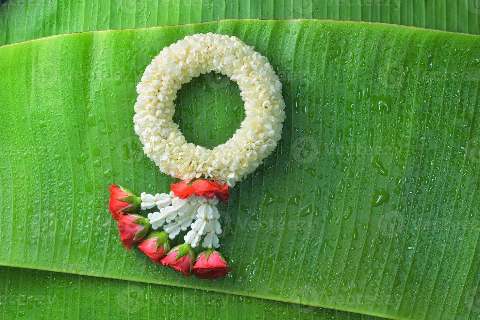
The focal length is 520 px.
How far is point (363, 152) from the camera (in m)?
0.408
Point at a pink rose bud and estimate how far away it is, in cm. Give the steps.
Pixel: (210, 265)
Edge pixels: (192, 266), (226, 264)
Size in the image = √((226 − 192)² + (266 − 264)²) = 34 px
Real size ≈ 2.6 cm
Depth = focal length × real size / size in the image = 520 × 2.6 / 34 = 39.8 cm
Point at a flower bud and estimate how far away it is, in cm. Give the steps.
Pixel: (201, 189)
Edge pixels: (170, 187), (229, 191)
Size in the image = √((229 − 170)² + (191 − 187)²) = 59 px
Real size ≈ 4.4 cm
Depth = focal length × real size / size in the image = 520 × 4.4 / 59 = 38.8 cm
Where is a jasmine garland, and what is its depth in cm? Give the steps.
Pixel: (191, 67)
Edge pixels: (135, 127), (280, 91)
Size in the image = √((280 − 135)² + (127 − 91)²) = 149 px
Real size ≈ 11.3 cm
Depth = focal length × real size / size in the image = 520 × 11.3 / 149 = 39.4 cm
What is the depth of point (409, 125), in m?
0.407
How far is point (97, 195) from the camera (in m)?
0.415
